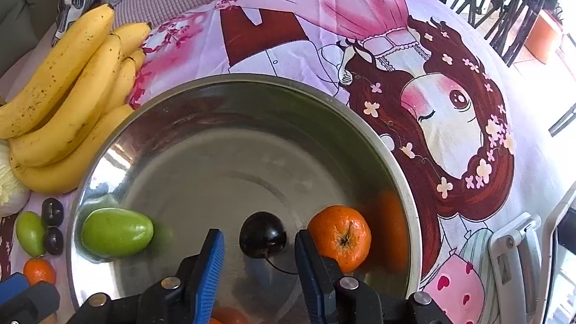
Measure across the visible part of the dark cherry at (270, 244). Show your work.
Physical span ≈ 2.7 cm
Edge pixels: (242, 252), (287, 240)
Apparent span = √((287 - 242)² + (252 - 240)²) = 47 px
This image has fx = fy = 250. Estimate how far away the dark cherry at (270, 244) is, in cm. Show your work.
Depth = focal length · physical span / apparent span = 250 · 2.7 / 47 = 14.4 cm
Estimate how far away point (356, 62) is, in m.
0.189
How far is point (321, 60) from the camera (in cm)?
19.9
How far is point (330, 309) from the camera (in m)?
0.068
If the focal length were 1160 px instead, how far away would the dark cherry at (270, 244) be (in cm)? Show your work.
Depth = focal length · physical span / apparent span = 1160 · 2.7 / 47 = 66.6 cm
